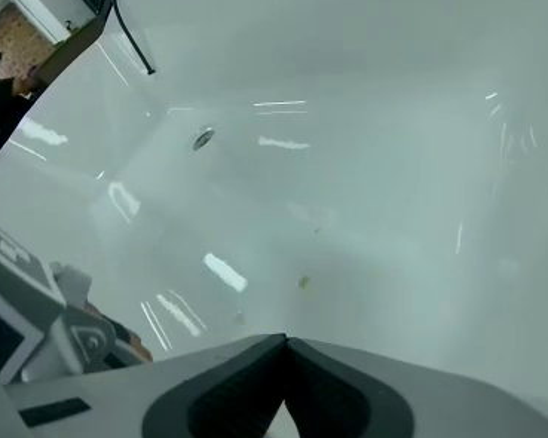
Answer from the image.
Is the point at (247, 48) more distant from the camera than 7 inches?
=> Yes
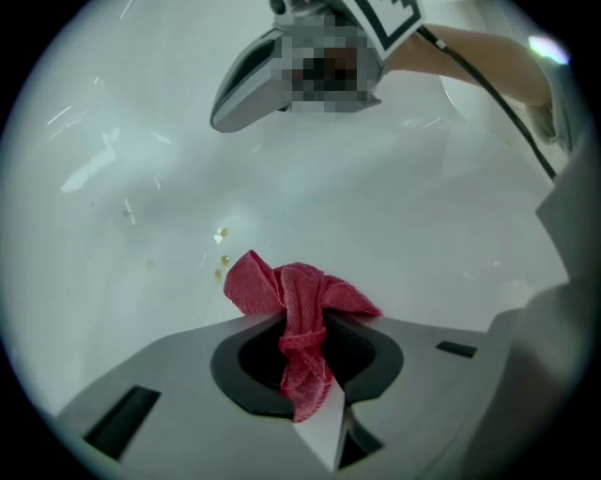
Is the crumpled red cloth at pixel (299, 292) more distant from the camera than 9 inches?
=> No
